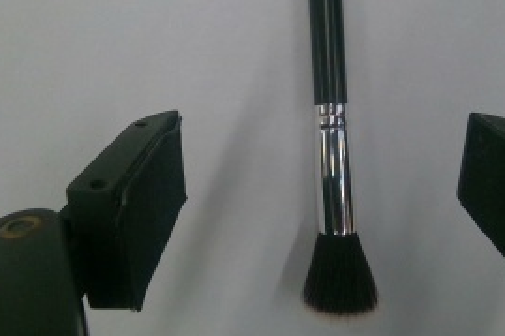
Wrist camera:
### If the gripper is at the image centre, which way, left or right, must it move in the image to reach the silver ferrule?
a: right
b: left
a

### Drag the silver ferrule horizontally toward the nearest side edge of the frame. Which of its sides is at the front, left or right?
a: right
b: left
a

